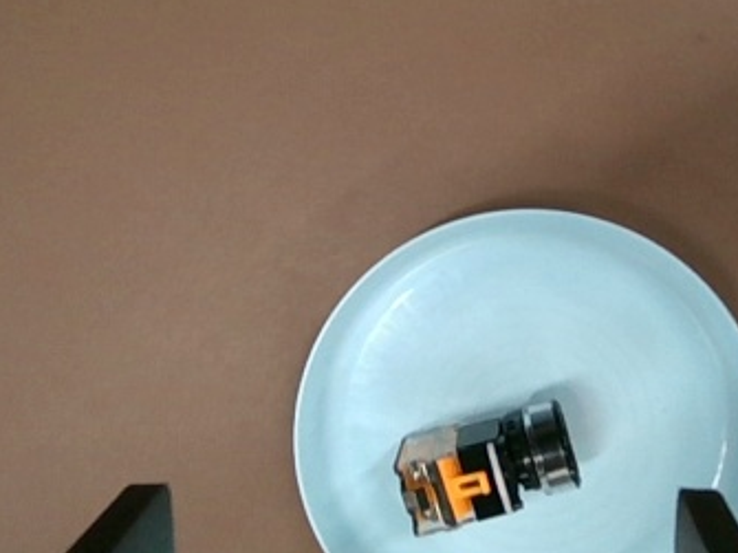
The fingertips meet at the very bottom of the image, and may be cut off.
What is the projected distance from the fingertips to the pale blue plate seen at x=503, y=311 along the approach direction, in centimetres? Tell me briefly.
About 17.7 cm, forward only.
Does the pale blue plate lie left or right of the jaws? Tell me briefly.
Hmm, right.
